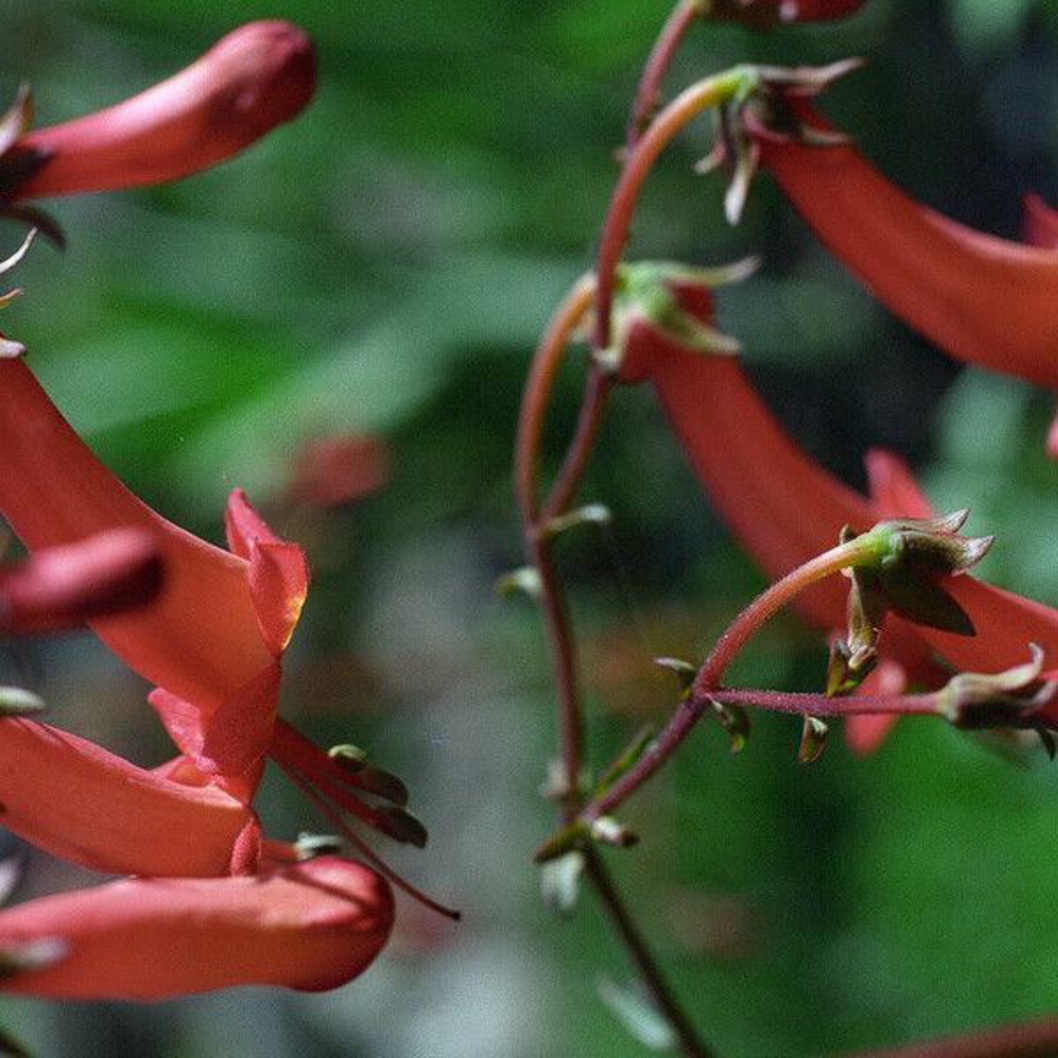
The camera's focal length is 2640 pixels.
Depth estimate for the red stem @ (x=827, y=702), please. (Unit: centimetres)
Approximately 19.9 cm.
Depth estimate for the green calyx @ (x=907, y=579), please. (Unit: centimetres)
Approximately 21.1 cm.
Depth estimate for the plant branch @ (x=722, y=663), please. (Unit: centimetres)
Approximately 20.9 cm.
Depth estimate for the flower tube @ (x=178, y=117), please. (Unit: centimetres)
Approximately 23.1 cm.
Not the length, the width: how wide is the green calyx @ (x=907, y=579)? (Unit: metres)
About 0.013 m.
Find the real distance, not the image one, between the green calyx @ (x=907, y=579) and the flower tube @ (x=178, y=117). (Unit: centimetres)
The distance is about 7.5 cm.
